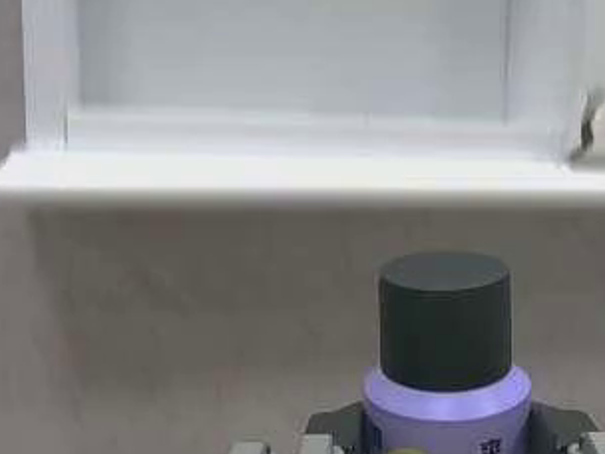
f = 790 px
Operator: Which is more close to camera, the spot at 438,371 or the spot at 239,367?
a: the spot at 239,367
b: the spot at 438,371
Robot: b
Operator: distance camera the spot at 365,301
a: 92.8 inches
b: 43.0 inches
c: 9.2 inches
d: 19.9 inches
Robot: d
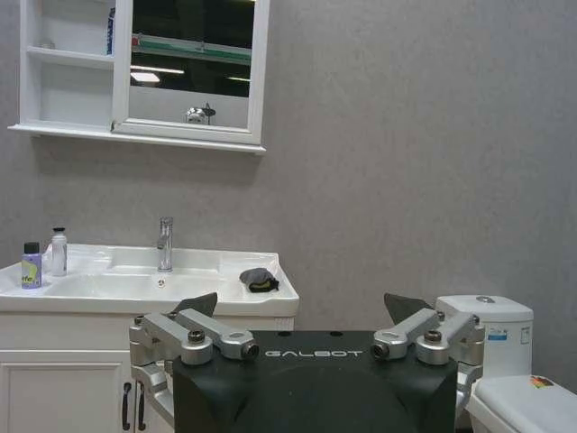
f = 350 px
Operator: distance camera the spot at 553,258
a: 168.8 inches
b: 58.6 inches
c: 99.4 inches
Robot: b
